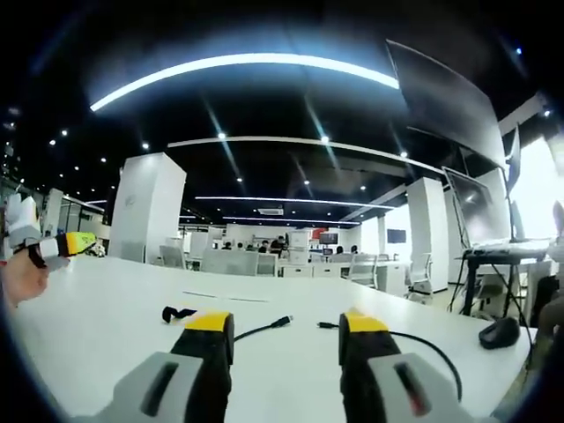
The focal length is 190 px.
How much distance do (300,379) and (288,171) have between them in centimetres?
436.6

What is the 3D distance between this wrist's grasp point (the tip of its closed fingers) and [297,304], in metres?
0.449

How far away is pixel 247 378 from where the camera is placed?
0.164 meters

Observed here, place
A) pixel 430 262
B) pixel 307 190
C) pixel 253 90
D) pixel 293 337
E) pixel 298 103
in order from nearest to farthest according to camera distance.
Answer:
pixel 293 337, pixel 253 90, pixel 298 103, pixel 430 262, pixel 307 190

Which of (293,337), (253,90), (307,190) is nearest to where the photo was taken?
(293,337)

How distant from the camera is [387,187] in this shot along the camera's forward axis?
4.688 m

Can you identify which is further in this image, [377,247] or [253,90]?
[377,247]

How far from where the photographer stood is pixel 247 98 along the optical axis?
2.170 m

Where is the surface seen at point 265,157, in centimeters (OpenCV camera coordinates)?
(-39.7, -143.2, 374.0)

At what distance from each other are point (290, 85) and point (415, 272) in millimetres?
3460

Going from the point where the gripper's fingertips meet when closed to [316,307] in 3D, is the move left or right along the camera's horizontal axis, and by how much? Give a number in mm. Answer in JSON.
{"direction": "right", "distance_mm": 84}

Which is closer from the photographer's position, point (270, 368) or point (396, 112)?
point (270, 368)

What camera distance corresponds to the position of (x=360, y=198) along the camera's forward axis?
17.333 ft

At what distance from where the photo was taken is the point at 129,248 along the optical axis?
2.336 metres

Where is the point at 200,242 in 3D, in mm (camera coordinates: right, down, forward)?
(-1248, 265, 2563)

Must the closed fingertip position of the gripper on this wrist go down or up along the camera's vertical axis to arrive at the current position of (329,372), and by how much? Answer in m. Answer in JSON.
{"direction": "down", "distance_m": 0.135}

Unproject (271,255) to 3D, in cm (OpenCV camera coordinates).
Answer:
(-16.7, 40.0, 244.0)

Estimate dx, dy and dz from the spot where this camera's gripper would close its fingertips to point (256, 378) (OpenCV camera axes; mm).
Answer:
(-44, 129, 38)

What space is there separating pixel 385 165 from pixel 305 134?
191.7 centimetres

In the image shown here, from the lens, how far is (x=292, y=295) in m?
0.651

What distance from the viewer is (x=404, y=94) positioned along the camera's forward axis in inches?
12.80

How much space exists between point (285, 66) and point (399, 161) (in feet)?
9.933

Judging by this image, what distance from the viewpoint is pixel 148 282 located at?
57.7cm

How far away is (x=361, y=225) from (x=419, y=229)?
218.6cm

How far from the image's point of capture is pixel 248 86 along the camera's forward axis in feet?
6.404

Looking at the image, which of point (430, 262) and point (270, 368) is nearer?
point (270, 368)

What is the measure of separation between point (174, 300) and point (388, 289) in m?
2.936
